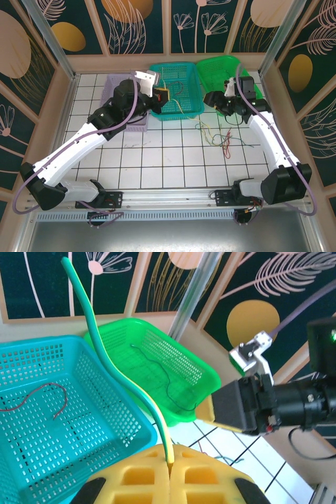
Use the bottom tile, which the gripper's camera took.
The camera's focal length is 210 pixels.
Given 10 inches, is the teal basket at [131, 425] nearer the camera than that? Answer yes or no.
No.

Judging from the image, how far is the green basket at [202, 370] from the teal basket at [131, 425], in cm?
My estimate is 31.8 centimetres.

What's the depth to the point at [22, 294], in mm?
452 millimetres.

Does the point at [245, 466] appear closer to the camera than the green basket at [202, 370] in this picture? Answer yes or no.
Yes.

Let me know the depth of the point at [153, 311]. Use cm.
The depth is 75.0 centimetres.

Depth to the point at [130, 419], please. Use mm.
Roughly 443 millimetres from the viewpoint.

